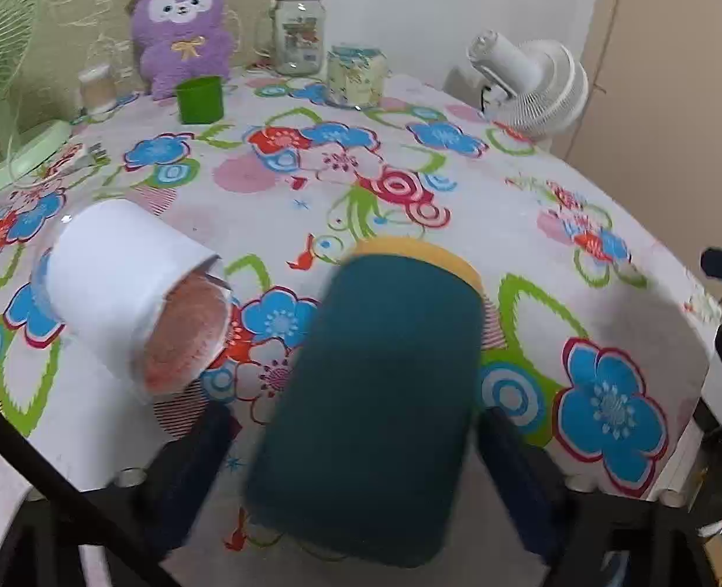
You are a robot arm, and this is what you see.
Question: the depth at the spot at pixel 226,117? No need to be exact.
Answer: 0.34m

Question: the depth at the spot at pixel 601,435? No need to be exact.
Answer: 0.14m

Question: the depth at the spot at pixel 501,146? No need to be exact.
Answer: 0.34m

